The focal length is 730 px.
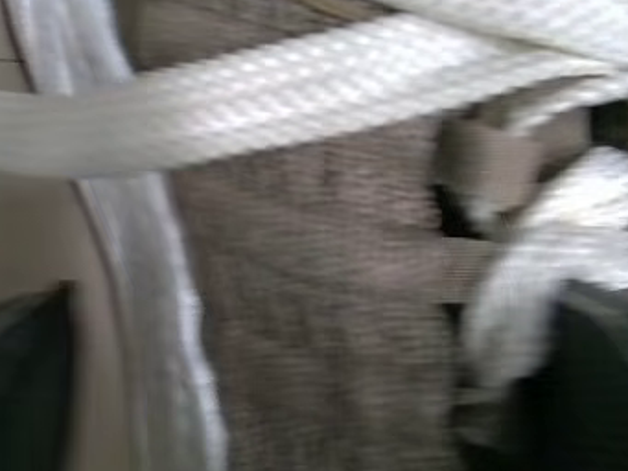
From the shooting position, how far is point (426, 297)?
0.081 meters

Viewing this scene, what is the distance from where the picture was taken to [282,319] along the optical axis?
0.084m

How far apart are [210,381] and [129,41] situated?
0.161ft

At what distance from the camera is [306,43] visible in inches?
2.91

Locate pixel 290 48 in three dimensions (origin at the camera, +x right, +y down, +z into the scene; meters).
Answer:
(-0.003, -0.019, 0.074)

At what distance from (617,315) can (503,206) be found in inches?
0.65

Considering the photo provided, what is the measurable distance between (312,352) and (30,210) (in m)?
0.063

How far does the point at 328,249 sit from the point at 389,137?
1.4 centimetres

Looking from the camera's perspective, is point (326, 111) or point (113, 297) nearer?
point (326, 111)

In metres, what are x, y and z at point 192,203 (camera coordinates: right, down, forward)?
(-0.015, -0.004, 0.087)

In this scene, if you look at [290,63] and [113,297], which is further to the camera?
[113,297]

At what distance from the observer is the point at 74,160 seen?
73 mm

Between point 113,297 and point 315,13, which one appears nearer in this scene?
point 315,13

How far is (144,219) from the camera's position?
0.341 ft

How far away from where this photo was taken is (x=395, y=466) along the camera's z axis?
3.18 inches

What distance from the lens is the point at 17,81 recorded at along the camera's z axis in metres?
0.124

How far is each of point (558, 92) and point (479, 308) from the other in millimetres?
25

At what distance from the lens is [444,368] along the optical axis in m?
0.081

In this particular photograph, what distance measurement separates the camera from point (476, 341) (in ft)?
0.268

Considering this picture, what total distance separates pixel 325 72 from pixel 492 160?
22 mm

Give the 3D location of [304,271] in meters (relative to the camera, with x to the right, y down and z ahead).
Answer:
(-0.001, 0.004, 0.082)
